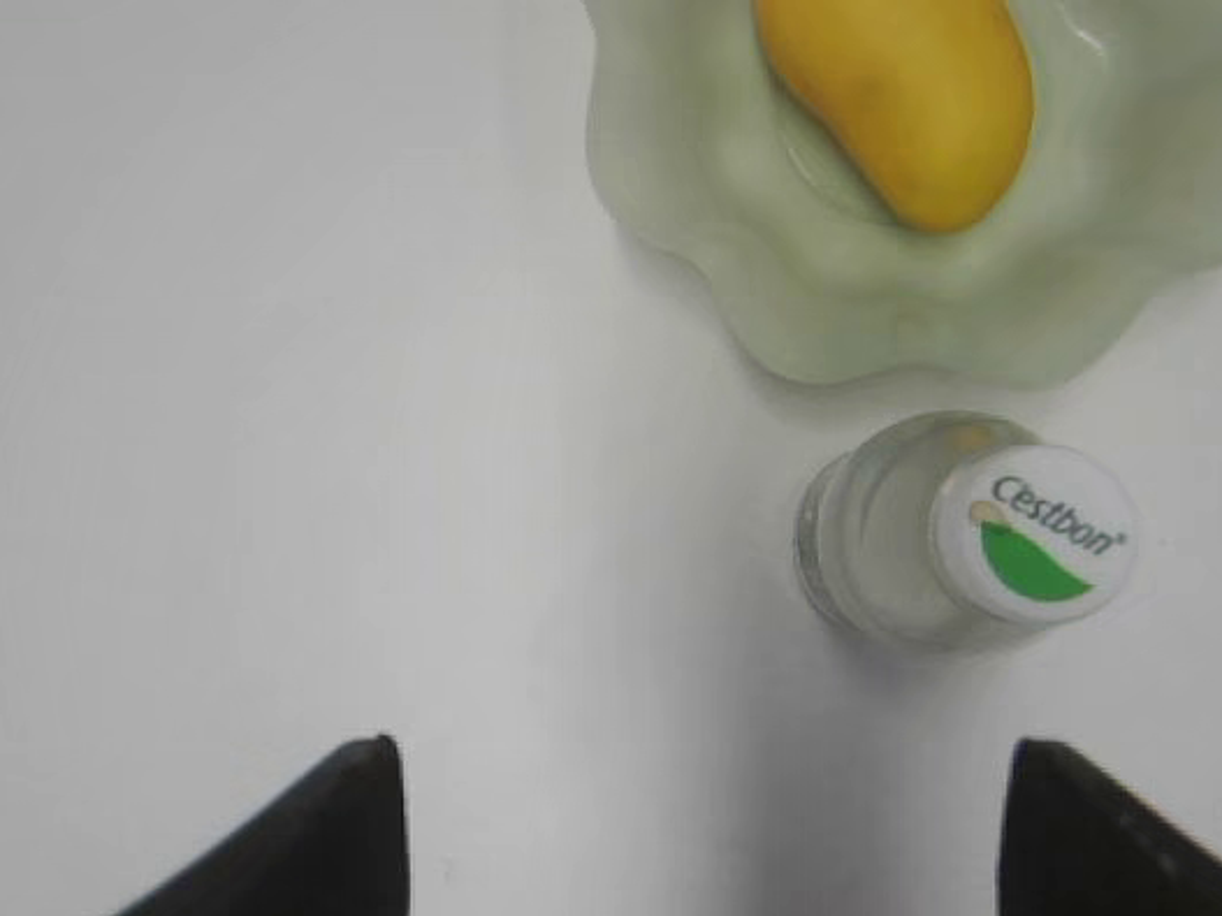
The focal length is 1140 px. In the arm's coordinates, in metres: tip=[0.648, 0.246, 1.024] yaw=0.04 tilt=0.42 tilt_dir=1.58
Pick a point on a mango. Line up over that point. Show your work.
Mango: at (919, 86)
Where the gripper would land: (674, 654)
Gap right in the image ≈ 0.064 m
Gap up in the image ≈ 0.160 m
Image right, in the arm's axes = (cos(yaw), sin(yaw)) = (cos(0.04), sin(0.04)) = (0.999, 0.040)
Image up, in the arm's axes = (-sin(yaw), cos(yaw)) = (-0.040, 0.999)
Move = gap right · image right + gap up · image up = 0.064 · (0.999, 0.040) + 0.160 · (-0.040, 0.999) = (0.058, 0.162) m
Target = tip + move = (0.648, 0.246) + (0.058, 0.162) = (0.706, 0.408) m
Length of the move = √(0.058² + 0.162²) = 0.172 m
Lined up to begin with (within 0.02 m)? 0.172 ≥ 0.02, so no
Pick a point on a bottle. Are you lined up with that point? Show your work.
Bottle: at (956, 534)
Where the gripper would land: (674, 654)
Gap right in the image ≈ 0.045 m
Gap up in the image ≈ 0.033 m
Image right, in the arm's axes = (cos(yaw), sin(yaw)) = (cos(0.04), sin(0.04)) = (0.999, 0.040)
Image up, in the arm's axes = (-sin(yaw), cos(yaw)) = (-0.040, 0.999)
Move = gap right · image right + gap up · image up = 0.045 · (0.999, 0.040) + 0.033 · (-0.040, 0.999) = (0.044, 0.035) m
Target = tip + move = (0.648, 0.246) + (0.044, 0.035) = (0.692, 0.281) m
Length of the move = √(0.044² + 0.035²) = 0.056 m
Lined up (within 0.02 m)? 0.056 ≥ 0.02, so no
